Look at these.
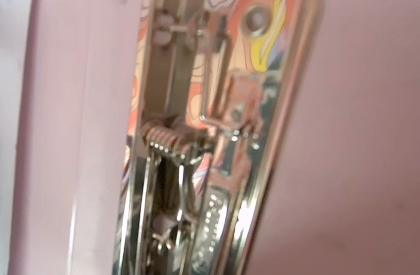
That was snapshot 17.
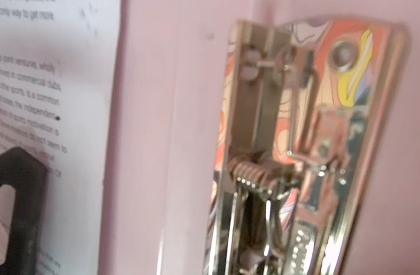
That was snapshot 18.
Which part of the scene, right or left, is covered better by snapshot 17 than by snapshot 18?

Right

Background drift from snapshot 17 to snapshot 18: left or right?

Right

